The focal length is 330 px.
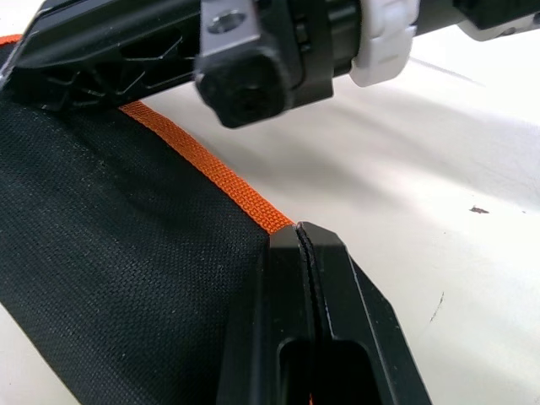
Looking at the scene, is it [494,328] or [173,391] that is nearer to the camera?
[173,391]

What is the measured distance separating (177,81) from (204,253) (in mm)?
55

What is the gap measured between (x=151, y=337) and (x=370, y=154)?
0.347 feet

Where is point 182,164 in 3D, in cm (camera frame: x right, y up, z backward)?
(-2.9, 1.2, -11.1)

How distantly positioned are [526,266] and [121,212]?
0.426 ft

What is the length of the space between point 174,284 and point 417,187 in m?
0.10

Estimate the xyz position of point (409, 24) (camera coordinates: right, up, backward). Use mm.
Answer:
(36, 46, -86)

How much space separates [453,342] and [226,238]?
0.236ft

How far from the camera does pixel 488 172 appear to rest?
0.14m

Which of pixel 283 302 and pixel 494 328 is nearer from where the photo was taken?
pixel 283 302

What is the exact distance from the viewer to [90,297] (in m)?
0.08

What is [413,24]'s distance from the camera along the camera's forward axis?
88 millimetres

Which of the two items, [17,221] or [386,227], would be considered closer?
[17,221]

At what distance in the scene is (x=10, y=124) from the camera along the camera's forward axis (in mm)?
101

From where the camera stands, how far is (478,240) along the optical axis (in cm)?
11.6

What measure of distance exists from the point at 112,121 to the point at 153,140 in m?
0.01

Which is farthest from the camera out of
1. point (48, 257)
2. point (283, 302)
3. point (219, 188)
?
point (219, 188)

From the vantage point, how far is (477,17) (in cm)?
8.7

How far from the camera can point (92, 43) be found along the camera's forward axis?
0.09 m

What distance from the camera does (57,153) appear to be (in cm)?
9.8

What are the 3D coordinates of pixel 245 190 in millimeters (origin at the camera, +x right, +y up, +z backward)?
(-8, 4, -107)

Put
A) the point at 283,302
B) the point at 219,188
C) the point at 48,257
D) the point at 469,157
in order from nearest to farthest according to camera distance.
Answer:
1. the point at 283,302
2. the point at 48,257
3. the point at 219,188
4. the point at 469,157

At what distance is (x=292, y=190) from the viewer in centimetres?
12.4
